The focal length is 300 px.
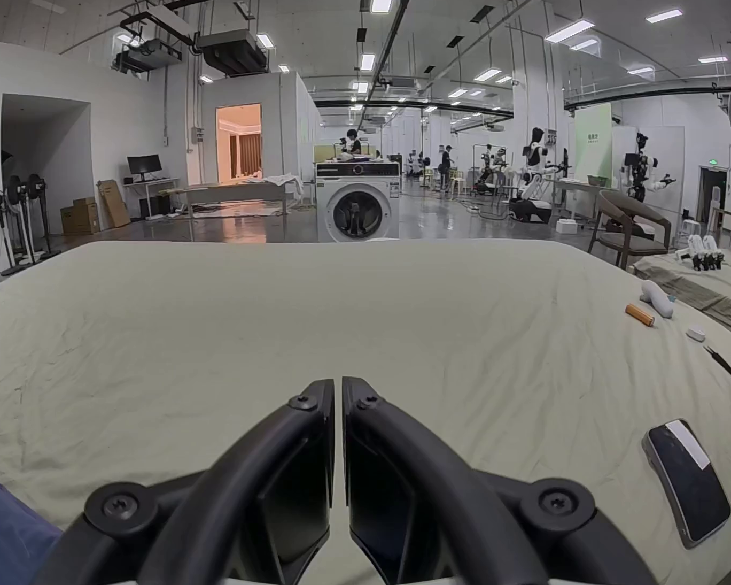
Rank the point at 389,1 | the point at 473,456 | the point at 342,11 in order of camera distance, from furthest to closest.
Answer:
the point at 342,11 > the point at 389,1 > the point at 473,456

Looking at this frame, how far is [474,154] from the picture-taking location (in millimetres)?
7289

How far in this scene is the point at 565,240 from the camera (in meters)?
3.441

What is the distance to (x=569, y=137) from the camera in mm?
5642

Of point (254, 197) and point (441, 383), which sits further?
point (254, 197)

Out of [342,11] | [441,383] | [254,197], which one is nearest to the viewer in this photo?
[441,383]

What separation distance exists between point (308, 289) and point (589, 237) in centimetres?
453.1

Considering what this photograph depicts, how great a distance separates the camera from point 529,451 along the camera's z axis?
263mm

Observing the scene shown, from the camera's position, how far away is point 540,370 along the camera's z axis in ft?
1.239

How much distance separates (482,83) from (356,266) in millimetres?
9108

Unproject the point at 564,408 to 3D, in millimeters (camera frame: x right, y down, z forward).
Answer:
(242, 148, 307)

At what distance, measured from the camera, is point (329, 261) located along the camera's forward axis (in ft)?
2.712

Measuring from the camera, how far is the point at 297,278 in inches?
27.42

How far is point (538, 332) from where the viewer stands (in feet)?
1.529

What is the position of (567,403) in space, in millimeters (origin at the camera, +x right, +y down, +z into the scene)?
(250, 145, 313)

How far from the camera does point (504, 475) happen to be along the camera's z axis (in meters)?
0.242

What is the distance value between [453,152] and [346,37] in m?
4.771

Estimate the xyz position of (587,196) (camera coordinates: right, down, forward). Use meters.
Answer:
(4.334, -1.665, 4.669)

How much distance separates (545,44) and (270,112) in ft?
22.828

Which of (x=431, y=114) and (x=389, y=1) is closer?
(x=389, y=1)

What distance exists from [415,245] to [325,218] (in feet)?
4.093

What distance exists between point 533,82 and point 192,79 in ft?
25.940

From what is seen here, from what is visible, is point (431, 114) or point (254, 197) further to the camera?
point (431, 114)
